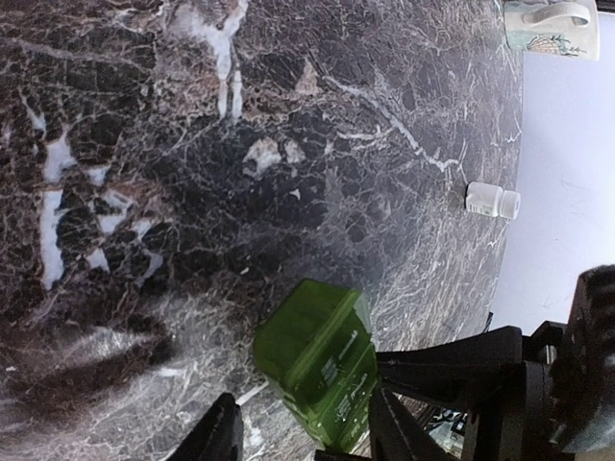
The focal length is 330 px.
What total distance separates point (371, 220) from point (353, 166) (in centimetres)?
3.5

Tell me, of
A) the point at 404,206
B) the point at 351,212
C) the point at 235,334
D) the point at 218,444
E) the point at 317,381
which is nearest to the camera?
the point at 218,444

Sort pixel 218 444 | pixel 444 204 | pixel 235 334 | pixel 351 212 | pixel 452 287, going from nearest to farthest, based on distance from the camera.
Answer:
pixel 218 444, pixel 235 334, pixel 351 212, pixel 444 204, pixel 452 287

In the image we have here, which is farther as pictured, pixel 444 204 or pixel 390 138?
pixel 444 204

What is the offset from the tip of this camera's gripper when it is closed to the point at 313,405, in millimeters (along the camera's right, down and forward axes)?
(2, -1, -2)

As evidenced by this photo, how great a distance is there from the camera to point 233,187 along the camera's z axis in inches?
4.19

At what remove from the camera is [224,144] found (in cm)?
10.0

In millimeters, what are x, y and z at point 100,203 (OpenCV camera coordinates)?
(-53, -8, 76)

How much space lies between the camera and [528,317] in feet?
1.976

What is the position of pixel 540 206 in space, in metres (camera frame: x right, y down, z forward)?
(0.496, -0.051, 0.552)

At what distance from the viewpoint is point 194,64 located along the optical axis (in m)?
0.085

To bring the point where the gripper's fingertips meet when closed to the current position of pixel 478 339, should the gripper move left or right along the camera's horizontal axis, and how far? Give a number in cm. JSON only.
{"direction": "right", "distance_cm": 7.3}

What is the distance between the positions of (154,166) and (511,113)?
52.3 centimetres

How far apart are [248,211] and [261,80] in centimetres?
4.6

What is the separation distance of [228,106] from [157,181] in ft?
0.108

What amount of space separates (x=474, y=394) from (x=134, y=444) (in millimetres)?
148

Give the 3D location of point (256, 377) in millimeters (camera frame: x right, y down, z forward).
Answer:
(-19, 64, 134)

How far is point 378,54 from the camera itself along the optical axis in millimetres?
145

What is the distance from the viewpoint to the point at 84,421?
80 mm

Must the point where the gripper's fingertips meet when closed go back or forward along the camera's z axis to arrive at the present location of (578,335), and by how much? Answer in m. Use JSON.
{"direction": "back", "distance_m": 0.024}

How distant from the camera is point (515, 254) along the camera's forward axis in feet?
1.994

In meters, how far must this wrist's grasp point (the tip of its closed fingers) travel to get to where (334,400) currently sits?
0.013

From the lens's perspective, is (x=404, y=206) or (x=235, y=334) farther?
(x=404, y=206)

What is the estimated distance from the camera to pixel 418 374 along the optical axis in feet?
0.418

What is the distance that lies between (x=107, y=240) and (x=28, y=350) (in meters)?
0.040

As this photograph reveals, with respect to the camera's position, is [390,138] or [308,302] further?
[390,138]

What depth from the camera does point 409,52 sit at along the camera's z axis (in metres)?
0.166
